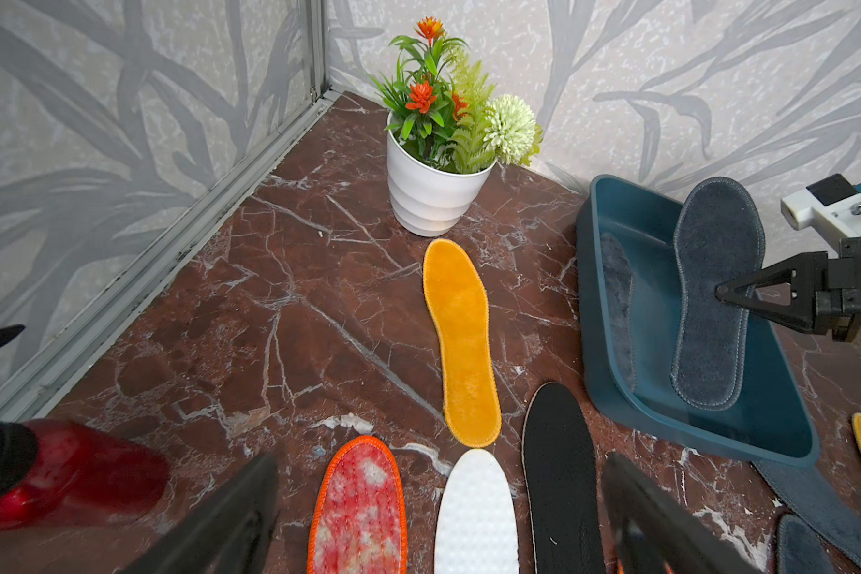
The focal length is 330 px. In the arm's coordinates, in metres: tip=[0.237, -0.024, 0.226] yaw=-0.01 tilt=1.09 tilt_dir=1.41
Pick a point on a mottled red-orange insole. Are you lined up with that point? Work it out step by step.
Mottled red-orange insole: pixel (359, 522)
Going straight down, the gripper lands at: (369, 506)
Offset right in the picture ≈ -0.006 m
Offset up in the picture ≈ -0.010 m
Picture right, in the arm's axes = (cos(yaw), sin(yaw)) = (cos(-0.01), sin(-0.01)) = (1.000, -0.010)
Picture up, in the arm's axes = (-sin(yaw), cos(yaw)) = (0.010, 1.000)
Move = offset right × picture right + offset up × picture up = -0.006 × (1.000, -0.010) + (-0.010) × (0.010, 1.000) = (-0.006, -0.010) m
Goal = tip + move = (0.237, -0.024) + (-0.006, -0.010) = (0.231, -0.034) m
Length of the move = √((-0.006)² + (-0.010)²) = 0.012 m
Lined up (within 0.02 m)? 0.012 < 0.02, so yes
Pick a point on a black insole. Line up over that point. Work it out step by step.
Black insole: pixel (558, 458)
Going straight down, the gripper lands at: (369, 506)
Offset right in the picture ≈ 0.182 m
Offset up in the picture ≈ 0.041 m
Picture right, in the arm's axes = (cos(yaw), sin(yaw)) = (cos(-0.01), sin(-0.01)) = (1.000, -0.010)
Picture up, in the arm's axes = (-sin(yaw), cos(yaw)) = (0.010, 1.000)
Move = offset right × picture right + offset up × picture up = 0.182 × (1.000, -0.010) + 0.041 × (0.010, 1.000) = (0.182, 0.039) m
Goal = tip + move = (0.237, -0.024) + (0.182, 0.039) = (0.419, 0.015) m
Length of the move = √(0.182² + 0.039²) = 0.186 m
Already lined up (within 0.02 m)? 0.186 ≥ 0.02, so no
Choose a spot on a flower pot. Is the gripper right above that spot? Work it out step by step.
Flower pot: pixel (433, 196)
Going straight down, the gripper lands at: (369, 506)
Offset right in the picture ≈ 0.028 m
Offset up in the picture ≈ 0.269 m
Picture right, in the arm's axes = (cos(yaw), sin(yaw)) = (cos(-0.01), sin(-0.01)) = (1.000, -0.010)
Picture up, in the arm's axes = (-sin(yaw), cos(yaw)) = (0.010, 1.000)
Move = offset right × picture right + offset up × picture up = 0.028 × (1.000, -0.010) + 0.269 × (0.010, 1.000) = (0.031, 0.269) m
Goal = tip + move = (0.237, -0.024) + (0.031, 0.269) = (0.268, 0.245) m
Length of the move = √(0.031² + 0.269²) = 0.271 m
Lined up (within 0.02 m)? 0.271 ≥ 0.02, so no
